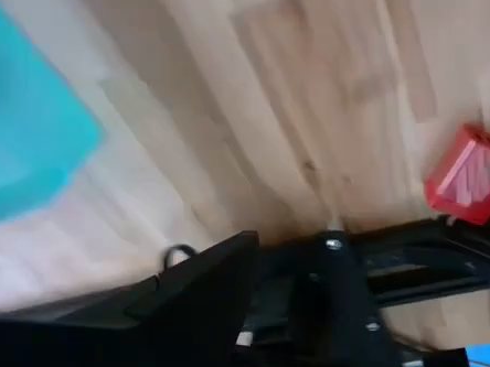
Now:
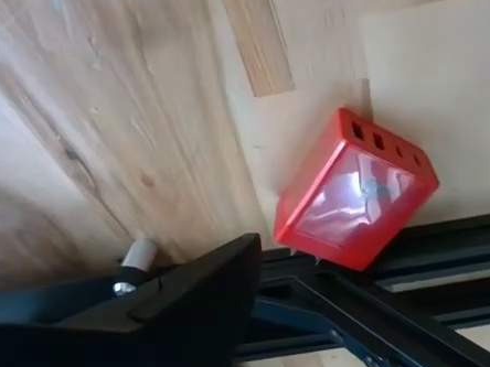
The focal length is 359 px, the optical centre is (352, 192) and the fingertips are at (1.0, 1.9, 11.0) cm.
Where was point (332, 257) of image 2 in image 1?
[463, 216]
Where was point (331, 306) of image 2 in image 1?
[464, 249]
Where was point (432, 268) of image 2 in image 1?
out of view
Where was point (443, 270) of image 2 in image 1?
out of view
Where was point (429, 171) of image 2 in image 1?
out of view
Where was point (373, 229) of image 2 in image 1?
[487, 198]
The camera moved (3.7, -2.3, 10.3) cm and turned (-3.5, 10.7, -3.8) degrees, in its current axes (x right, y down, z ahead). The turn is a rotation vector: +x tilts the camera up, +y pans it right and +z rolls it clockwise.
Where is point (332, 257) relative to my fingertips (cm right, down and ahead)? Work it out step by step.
Match in image 1: (463, 216)
Lens distortion: small
Corrected for the turn = (463, 216) rotated by (3.5, -10.7, 3.8) degrees = (392, 198)
Shift in x = 392 − 332 = 60 px
Pixels from centre = 392 − 352 = 40 px
Depth = (focal length × move right − pixels from centre × move ahead) / shift = (359 × 3.7 − 40 × 10.3) / 60 = (1328.3 − 412) / 60 = 916.3 / 60 = 15.3 cm
Right of the camera = (x − centre x) × depth / focal length = (332 − 352) × 15.3 / 359 = -0.9 cm
Down from the camera = (y − centre y) × depth / focal length = (257 − 192) × 15.3 / 359 = 2.8 cm
From the fingertips = (right, down, depth) − fingertips = (-0.9, 2.8, 15.3) − (1.0, 1.9, 11.0) = (-1.9, 0.9, 4.3) cm
Between the fingers? no
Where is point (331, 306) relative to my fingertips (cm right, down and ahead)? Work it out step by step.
Match in image 1: (464, 249)
Lens distortion: small
Corrected for the turn = (464, 249) rotated by (3.5, -10.7, 3.8) degrees = (390, 230)
Shift in y = 230 − 306 = -76 px
Pixels from centre = 230 − 192 = 38 px
Depth = (focal length × move down − pixels from centre × move ahead) / shift = (359 × (-2.3) − 38 × 10.3) / (-76) = (-825.7 − 391.4) / (-76) = -1217.1 / (-76) = 16.0 cm
Right of the camera = (x − centre x) × depth / focal length = (331 − 352) × 16.0 / 359 = -0.9 cm
Down from the camera = (y − centre y) × depth / focal length = (306 − 192) × 16.0 / 359 = 5.1 cm
From the fingertips = (right, down, depth) − fingertips = (-0.9, 5.1, 16.0) − (1.0, 1.9, 11.0) = (-1.9, 3.2, 5.0) cm
Between the fingers? no
